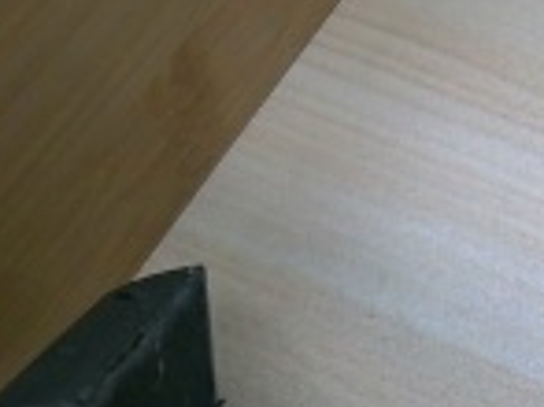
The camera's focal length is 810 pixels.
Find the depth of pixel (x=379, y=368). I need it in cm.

10.5 centimetres.

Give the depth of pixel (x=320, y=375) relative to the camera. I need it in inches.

4.2 inches.

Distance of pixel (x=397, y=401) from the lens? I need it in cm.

10.2 centimetres.

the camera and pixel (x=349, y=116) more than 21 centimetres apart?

No.

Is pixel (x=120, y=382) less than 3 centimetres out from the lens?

No.

